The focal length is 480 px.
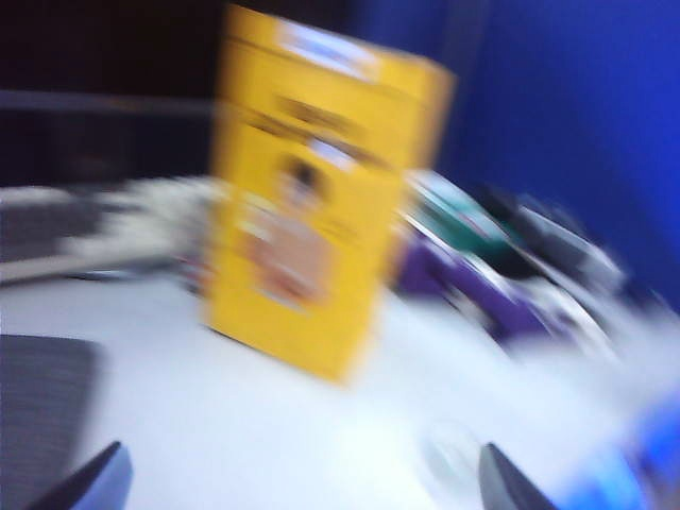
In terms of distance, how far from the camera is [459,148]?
3.259 ft

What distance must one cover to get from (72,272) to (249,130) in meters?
0.258

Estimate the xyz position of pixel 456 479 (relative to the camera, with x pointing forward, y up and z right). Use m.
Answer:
(0.377, -0.174, 0.084)

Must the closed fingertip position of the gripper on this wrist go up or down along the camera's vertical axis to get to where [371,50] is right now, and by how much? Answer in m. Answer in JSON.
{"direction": "up", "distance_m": 0.184}

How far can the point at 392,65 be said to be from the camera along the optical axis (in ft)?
1.113

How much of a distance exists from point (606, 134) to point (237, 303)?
0.644 metres

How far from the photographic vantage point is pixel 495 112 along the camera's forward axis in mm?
914

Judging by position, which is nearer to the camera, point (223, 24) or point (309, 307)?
point (309, 307)

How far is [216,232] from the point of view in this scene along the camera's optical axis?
0.435 metres

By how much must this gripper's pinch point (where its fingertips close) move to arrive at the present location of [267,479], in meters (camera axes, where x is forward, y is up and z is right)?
(0.249, -0.121, -0.049)

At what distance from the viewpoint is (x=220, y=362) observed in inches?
17.39

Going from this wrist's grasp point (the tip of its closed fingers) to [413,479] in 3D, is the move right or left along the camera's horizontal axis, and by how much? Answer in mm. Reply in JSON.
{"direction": "right", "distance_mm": 59}

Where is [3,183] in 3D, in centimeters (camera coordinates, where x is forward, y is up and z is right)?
(56.3, 8.5, -40.2)

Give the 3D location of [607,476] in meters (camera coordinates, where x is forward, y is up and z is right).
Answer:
(0.411, -0.187, 0.219)

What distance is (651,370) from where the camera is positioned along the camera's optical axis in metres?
0.576

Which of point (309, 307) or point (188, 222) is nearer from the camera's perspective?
point (309, 307)

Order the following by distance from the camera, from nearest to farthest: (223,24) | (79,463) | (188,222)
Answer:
(79,463) < (223,24) < (188,222)

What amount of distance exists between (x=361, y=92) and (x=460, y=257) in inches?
12.12

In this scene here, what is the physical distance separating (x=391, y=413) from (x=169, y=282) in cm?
28.7

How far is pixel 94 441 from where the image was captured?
1.128ft

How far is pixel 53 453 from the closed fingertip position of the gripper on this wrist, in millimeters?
287

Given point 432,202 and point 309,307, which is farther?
point 432,202

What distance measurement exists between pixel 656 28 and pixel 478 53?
0.309m

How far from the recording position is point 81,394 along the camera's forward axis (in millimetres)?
350

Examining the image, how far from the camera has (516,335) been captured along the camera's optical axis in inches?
21.61

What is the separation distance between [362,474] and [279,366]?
0.431 feet

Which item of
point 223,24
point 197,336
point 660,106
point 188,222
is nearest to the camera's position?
point 197,336
